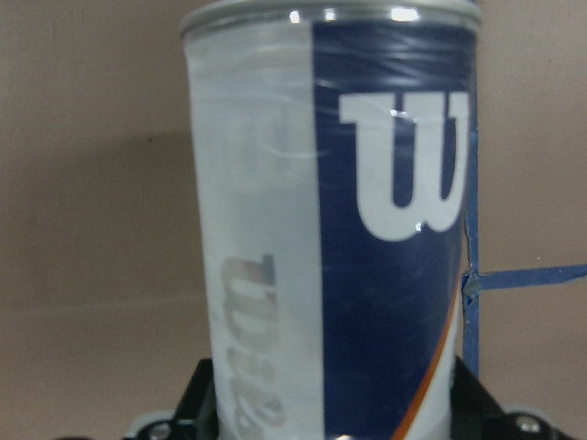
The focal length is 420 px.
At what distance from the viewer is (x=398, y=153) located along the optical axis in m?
0.134

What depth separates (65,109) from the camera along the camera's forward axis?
17.9 centimetres

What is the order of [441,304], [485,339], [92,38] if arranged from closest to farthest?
1. [441,304]
2. [92,38]
3. [485,339]

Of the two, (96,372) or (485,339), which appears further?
(485,339)

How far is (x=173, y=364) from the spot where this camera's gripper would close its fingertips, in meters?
0.079

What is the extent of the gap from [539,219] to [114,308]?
22.8cm

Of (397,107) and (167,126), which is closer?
(397,107)

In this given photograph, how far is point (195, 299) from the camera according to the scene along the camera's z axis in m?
0.198

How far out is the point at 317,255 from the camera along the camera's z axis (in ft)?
0.427

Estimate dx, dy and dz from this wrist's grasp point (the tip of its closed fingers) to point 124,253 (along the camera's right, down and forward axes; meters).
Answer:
(-0.089, -0.044, 0.029)

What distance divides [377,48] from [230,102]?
0.047 m

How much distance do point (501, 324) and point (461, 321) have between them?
0.025 metres

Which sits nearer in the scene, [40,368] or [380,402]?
[380,402]

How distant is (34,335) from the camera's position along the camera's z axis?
0.182 meters

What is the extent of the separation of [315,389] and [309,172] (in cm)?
6.8

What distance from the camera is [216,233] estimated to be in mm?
140

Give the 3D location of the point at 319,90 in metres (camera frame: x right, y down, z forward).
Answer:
(0.006, -0.037, 0.125)

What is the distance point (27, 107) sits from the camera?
0.176 m

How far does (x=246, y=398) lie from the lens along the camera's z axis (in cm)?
13.8

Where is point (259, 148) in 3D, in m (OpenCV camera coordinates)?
(-0.012, -0.021, 0.129)

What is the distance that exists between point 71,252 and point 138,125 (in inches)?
2.47

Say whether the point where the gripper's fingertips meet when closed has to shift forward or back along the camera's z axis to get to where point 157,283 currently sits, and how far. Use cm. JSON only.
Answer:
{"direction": "forward", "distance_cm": 3.3}

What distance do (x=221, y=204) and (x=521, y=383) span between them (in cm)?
21.4

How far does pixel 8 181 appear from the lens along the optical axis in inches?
6.93

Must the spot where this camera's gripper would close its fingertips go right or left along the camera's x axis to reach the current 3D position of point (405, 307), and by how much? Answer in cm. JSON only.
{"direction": "right", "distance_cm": 2.4}

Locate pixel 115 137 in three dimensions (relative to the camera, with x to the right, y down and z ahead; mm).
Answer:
(-80, -35, 185)

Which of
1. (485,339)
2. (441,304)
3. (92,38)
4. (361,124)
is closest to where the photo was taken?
(361,124)
